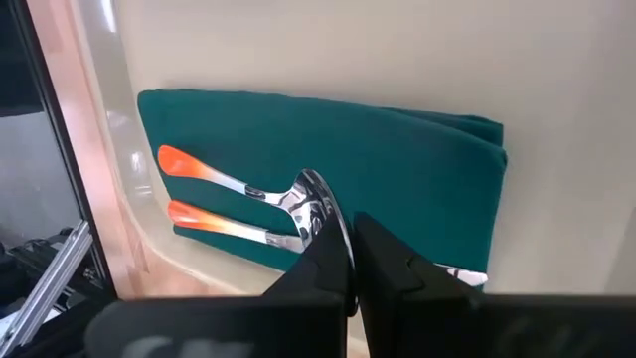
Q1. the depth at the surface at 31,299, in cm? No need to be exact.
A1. 36 centimetres

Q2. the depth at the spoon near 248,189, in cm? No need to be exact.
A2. 20 centimetres

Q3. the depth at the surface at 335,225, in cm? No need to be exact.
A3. 9 centimetres

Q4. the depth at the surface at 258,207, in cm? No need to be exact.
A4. 21 centimetres

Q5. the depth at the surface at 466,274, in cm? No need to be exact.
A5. 15 centimetres

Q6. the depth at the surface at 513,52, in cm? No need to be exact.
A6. 13 centimetres

